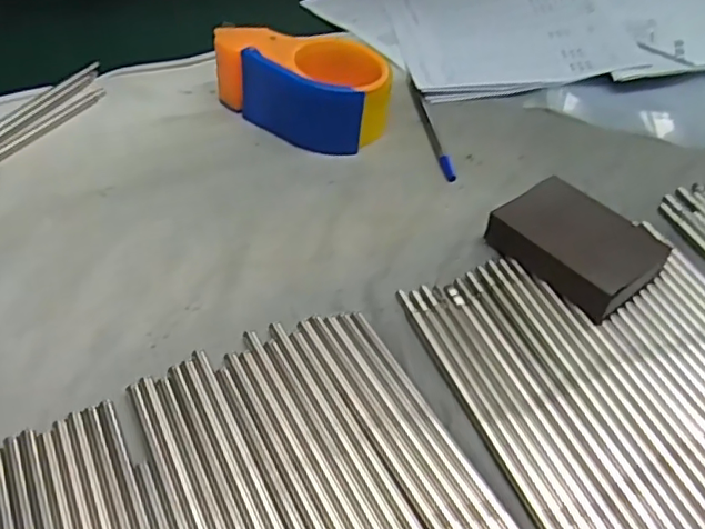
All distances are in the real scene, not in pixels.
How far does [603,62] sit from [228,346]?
0.437 metres

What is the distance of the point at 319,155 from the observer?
1.658 feet

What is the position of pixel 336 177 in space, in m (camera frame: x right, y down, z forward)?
(-0.012, -0.066, 0.486)

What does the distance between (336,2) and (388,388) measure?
0.468 metres

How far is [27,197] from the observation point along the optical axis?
1.481 ft

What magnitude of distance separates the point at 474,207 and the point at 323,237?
11.7cm

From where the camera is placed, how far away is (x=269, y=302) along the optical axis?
1.311 feet

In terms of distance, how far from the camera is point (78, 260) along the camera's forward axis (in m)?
0.417

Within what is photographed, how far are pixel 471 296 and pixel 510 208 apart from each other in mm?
66

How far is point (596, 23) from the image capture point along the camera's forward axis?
2.069 feet

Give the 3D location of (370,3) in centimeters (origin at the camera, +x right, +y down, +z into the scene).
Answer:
(1.9, -27.6, 67.6)

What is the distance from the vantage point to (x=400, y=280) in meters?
0.417

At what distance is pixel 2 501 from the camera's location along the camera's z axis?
0.313 m

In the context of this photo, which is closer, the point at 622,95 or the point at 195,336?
the point at 195,336

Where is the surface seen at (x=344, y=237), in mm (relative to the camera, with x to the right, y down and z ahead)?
(-5, -19, 439)

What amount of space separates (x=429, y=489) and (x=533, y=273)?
167 mm

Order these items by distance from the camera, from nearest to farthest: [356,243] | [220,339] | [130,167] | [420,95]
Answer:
[220,339] < [356,243] < [130,167] < [420,95]

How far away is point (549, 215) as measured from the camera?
421 millimetres

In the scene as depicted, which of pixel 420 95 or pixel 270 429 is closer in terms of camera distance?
pixel 270 429

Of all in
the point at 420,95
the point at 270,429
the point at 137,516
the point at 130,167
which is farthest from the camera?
the point at 420,95

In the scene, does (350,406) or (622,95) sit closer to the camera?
(350,406)

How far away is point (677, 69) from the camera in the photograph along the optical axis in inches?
22.99

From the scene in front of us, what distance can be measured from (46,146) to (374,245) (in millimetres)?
265
